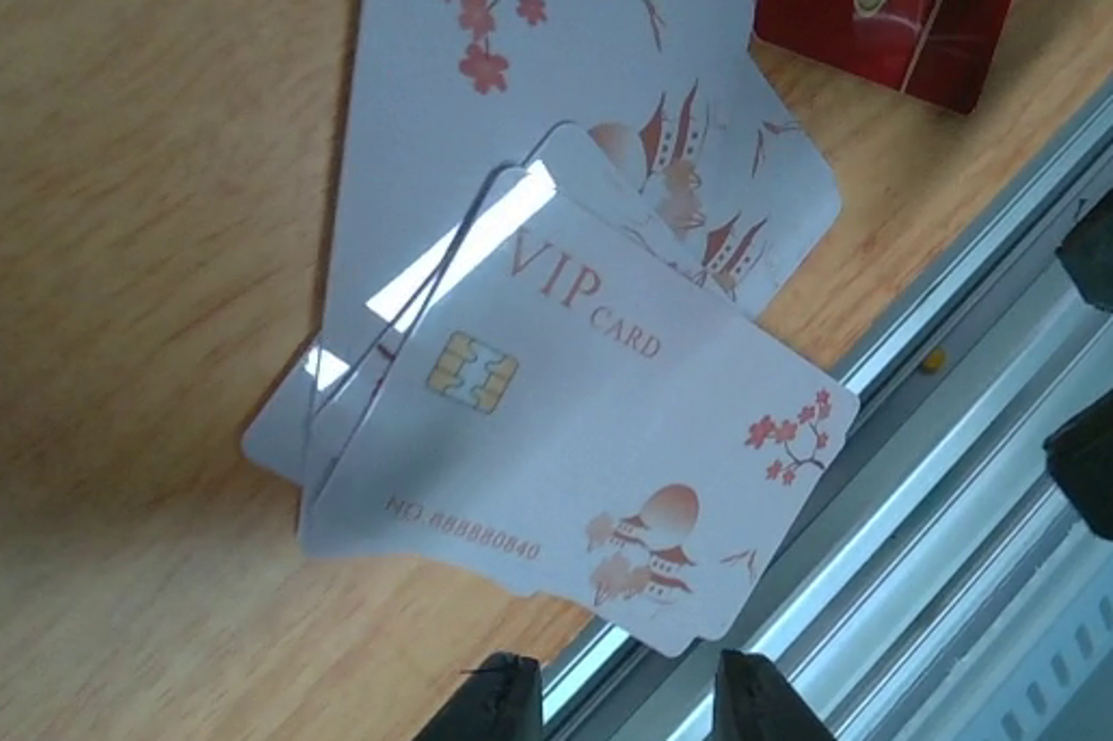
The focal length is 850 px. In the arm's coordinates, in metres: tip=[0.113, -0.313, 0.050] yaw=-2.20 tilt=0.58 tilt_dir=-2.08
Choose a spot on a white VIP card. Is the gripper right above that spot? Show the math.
White VIP card: pixel (588, 433)
Going straight down, the gripper lands at: (483, 539)
Gap right in the picture ≈ 0.018 m
Gap up in the picture ≈ 0.014 m
Picture right, in the arm's axes = (cos(yaw), sin(yaw)) = (cos(-2.20), sin(-2.20)) = (-0.589, -0.808)
Picture up, in the arm's axes = (-sin(yaw), cos(yaw)) = (0.808, -0.589)
Move = gap right * picture right + gap up * picture up = 0.018 * (-0.589, -0.808) + 0.014 * (0.808, -0.589) = (0.001, -0.023) m
Goal = tip + move = (0.113, -0.313) + (0.001, -0.023) = (0.114, -0.336) m
Distance to move = sqrt(0.001^2 + (-0.023)^2) = 0.023 m
Lined up (within 0.02 m)? 0.023 >= 0.02, so no
